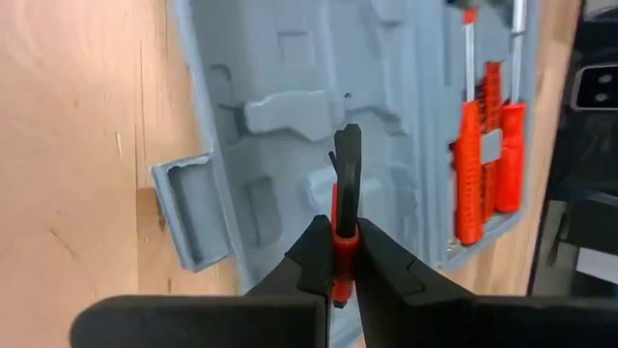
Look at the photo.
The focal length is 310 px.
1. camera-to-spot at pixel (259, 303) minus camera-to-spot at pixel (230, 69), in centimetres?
About -8.7 cm.
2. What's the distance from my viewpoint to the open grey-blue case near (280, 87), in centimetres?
About 13.8 cm.
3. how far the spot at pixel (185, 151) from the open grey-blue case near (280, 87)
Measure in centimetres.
About 4.9 cm.
